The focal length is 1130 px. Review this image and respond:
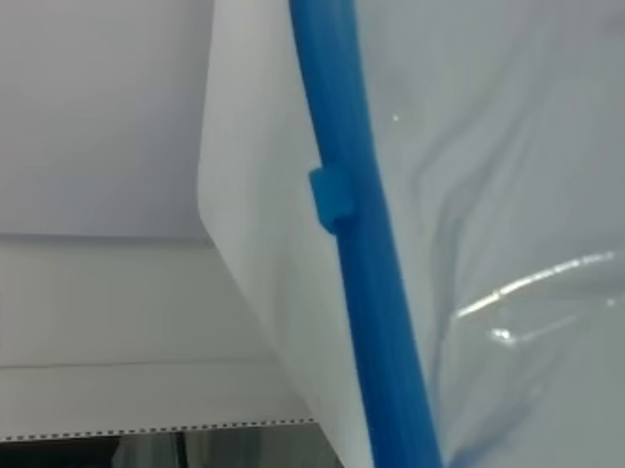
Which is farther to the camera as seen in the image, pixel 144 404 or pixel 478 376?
pixel 144 404

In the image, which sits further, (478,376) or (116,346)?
(116,346)

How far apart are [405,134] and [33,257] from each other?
31.66 inches

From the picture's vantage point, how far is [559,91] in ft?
1.201

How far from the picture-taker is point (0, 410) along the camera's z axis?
1315 millimetres

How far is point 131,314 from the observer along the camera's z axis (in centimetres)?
128.7

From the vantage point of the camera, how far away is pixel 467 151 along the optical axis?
1.353 feet

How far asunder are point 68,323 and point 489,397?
0.941 m

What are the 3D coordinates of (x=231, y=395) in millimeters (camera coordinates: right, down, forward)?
(-103, 204, 1436)

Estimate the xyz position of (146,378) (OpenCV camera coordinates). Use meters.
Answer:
(-0.199, 0.173, 1.366)

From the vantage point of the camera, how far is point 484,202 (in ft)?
1.309

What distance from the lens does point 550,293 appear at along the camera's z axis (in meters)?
0.360

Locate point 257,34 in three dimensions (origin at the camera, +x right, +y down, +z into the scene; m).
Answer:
(-0.030, -0.109, 0.640)

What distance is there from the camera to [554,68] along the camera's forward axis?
14.53 inches

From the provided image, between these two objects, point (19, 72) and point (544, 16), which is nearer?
point (544, 16)

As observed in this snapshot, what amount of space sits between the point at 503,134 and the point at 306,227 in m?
0.192

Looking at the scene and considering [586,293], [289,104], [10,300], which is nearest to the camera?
[586,293]

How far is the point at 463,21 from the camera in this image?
42.1 centimetres

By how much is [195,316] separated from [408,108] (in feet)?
2.955

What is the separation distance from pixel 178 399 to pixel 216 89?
761 mm

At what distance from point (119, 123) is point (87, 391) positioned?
0.596m

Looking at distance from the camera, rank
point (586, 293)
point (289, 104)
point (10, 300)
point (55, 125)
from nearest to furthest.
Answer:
point (586, 293) → point (289, 104) → point (55, 125) → point (10, 300)

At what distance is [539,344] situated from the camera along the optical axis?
1.190ft
